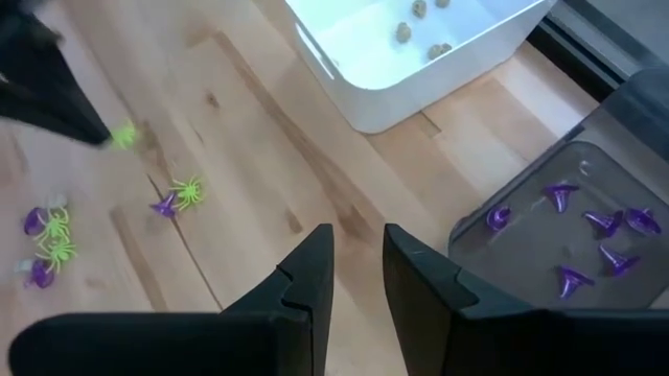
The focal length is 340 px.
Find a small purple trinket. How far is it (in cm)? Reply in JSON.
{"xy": [575, 280], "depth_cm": 24.3}
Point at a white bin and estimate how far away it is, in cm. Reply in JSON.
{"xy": [351, 66], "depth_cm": 31.4}
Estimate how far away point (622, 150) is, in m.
0.28
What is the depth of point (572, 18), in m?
0.30
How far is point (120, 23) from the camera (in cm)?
35.6
